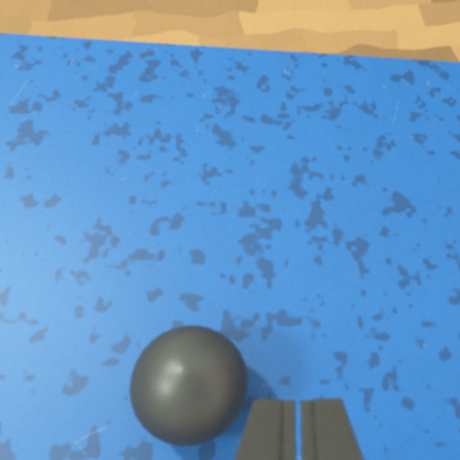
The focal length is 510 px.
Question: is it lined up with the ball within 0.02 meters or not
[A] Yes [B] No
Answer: B

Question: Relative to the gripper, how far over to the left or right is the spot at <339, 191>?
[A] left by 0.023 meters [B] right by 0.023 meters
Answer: B

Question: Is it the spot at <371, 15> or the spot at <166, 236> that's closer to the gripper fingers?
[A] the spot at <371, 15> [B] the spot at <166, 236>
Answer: B

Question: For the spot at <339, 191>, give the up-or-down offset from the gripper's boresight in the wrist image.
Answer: Up by 0.008 meters

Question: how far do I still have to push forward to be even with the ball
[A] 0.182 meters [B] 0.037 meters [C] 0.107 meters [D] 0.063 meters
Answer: D

